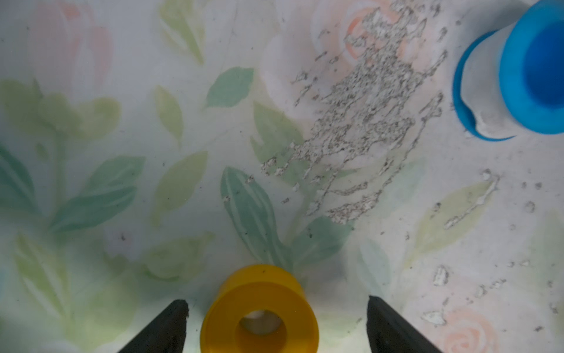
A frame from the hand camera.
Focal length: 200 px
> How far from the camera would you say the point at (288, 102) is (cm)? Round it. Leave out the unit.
10
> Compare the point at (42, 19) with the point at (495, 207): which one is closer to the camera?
point at (42, 19)
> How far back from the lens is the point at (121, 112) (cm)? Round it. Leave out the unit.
10
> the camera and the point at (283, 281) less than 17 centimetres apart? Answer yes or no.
yes
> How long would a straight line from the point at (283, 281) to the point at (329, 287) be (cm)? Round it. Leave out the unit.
3
